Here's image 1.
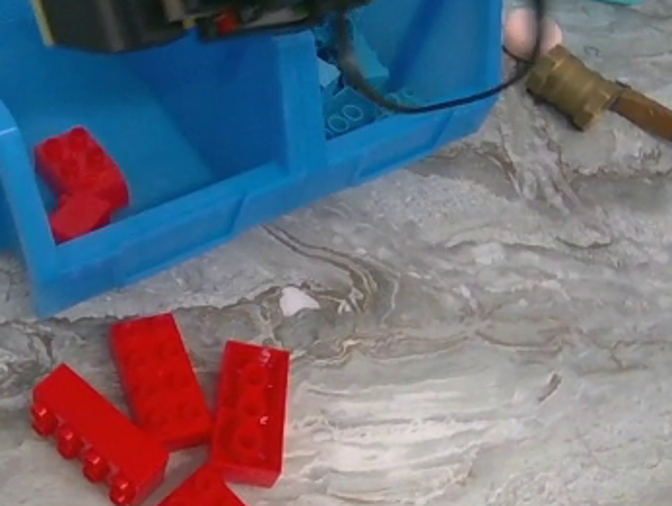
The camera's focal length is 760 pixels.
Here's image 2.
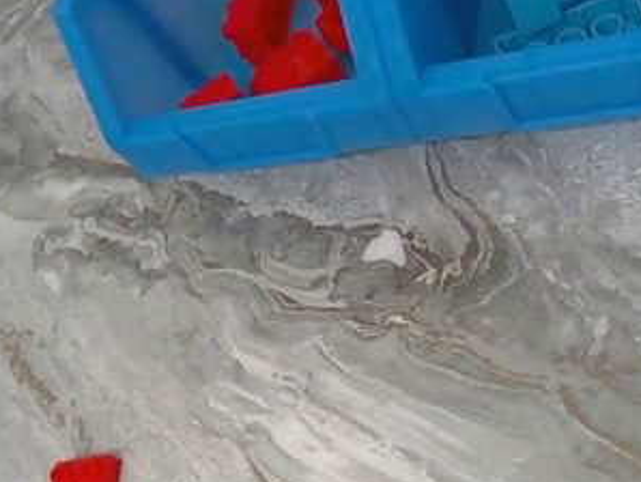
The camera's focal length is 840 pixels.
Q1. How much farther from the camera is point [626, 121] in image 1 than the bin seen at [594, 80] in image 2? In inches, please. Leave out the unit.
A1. 11.3

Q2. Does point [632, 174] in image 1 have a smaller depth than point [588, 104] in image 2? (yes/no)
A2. No.

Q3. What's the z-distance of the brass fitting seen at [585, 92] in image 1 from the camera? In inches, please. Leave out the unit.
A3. 22.1

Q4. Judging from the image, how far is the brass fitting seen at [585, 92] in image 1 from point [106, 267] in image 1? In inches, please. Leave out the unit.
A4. 14.7

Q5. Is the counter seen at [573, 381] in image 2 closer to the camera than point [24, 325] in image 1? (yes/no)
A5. Yes.

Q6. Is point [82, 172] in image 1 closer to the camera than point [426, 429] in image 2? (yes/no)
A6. No.

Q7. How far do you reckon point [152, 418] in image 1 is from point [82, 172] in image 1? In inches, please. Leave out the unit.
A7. 5.8

